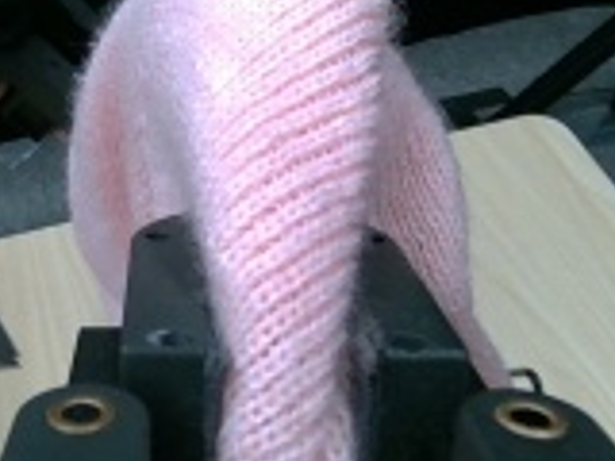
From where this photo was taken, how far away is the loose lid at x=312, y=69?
not in view
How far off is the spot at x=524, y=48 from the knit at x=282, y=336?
roughly 167.7 centimeters
